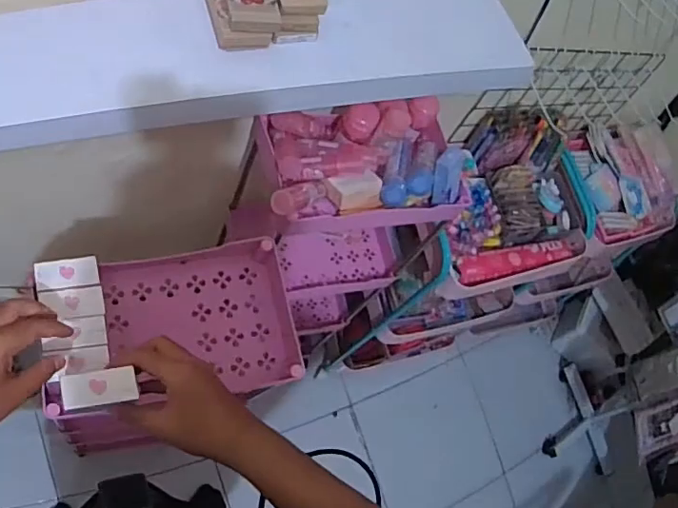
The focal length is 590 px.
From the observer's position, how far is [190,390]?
19.31 inches

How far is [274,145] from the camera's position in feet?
2.59

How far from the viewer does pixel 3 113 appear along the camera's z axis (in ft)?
1.54

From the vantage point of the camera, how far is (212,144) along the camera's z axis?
87.0cm

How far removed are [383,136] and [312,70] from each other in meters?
0.25

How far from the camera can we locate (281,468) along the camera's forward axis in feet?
1.57

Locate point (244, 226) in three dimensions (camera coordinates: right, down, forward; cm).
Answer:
(-17.0, -5.0, 104.2)

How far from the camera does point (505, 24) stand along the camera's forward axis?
724 millimetres

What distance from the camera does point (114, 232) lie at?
1.03 m

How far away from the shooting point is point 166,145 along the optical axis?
2.774 feet

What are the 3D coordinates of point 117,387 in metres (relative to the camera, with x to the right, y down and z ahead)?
(-0.186, 0.120, 0.477)

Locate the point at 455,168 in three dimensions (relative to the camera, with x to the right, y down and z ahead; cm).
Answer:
(16.7, -11.1, 80.8)

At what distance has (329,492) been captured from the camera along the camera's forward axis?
0.47 m

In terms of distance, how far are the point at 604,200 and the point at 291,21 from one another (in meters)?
0.92
